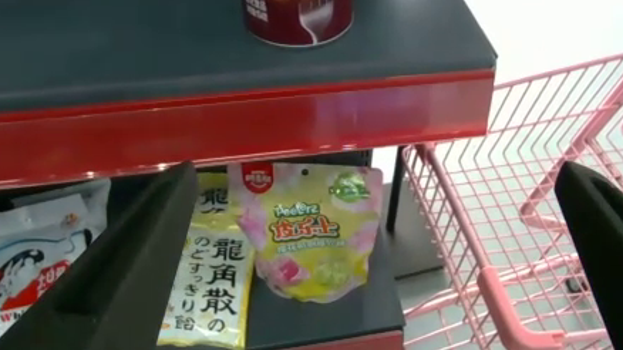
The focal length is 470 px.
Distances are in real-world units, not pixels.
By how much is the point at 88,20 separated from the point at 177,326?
421 millimetres

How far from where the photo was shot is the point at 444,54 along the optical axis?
28.8cm

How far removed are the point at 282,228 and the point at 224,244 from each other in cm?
16.1

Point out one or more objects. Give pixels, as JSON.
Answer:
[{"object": "cart", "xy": [526, 320]}]

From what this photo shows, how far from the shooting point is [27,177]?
26.4cm

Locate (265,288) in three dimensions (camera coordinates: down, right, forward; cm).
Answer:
(16.3, -6.5, 66.8)

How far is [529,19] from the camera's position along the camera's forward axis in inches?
72.19

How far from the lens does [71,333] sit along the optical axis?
0.238ft

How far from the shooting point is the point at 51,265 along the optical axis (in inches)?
24.04

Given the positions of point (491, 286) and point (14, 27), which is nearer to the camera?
point (14, 27)

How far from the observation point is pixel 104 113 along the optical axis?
0.26 m

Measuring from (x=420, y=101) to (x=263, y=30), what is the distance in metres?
0.10

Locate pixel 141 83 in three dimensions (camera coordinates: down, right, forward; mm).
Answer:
(-50, -92, 260)

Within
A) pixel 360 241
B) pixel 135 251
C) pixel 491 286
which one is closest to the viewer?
pixel 135 251

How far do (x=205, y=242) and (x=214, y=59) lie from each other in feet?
1.46

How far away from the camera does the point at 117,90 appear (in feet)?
0.85

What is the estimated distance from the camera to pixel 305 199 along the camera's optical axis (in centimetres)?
53.6

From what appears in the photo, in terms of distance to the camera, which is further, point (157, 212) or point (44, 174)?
point (44, 174)
